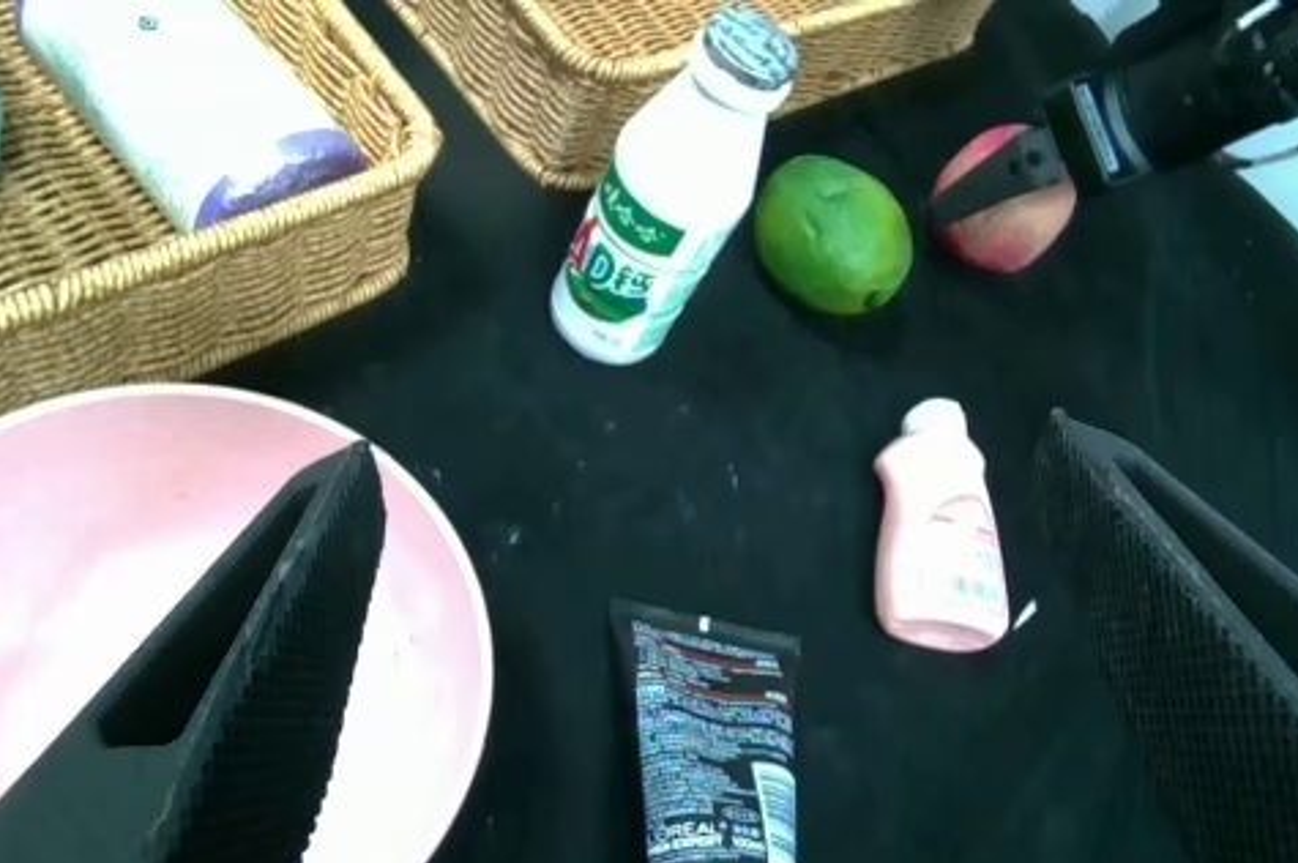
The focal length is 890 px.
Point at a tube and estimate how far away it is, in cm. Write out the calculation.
Location: (706, 779)
Opposite edges: (640, 786), (796, 786)
Size in pixels = 796 - 640 = 156 px
True size ~ 5.1 cm
Depth = focal length * true size / size in pixels = 890 * 5.1 / 156 = 29.1 cm
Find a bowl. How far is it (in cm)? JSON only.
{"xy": [25, 572], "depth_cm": 23.3}
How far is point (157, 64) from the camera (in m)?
0.281
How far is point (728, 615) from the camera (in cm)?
33.4
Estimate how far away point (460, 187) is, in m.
0.384
